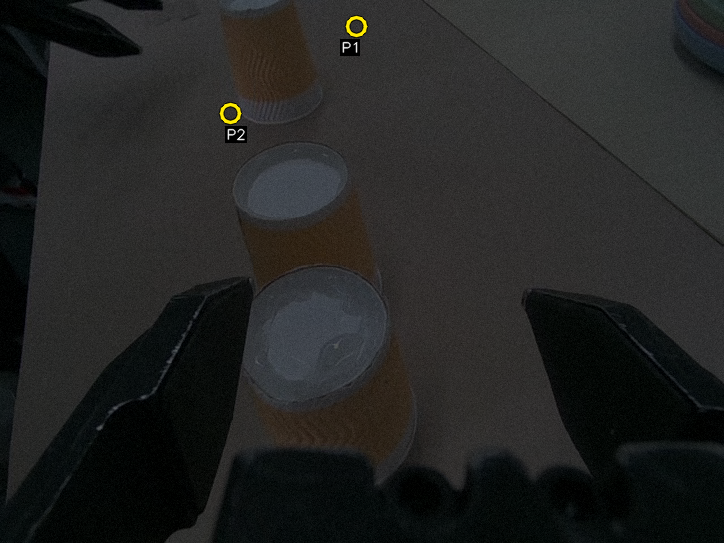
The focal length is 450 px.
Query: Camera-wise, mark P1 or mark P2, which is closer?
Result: mark P2
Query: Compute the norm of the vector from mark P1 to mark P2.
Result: 7.4 inches
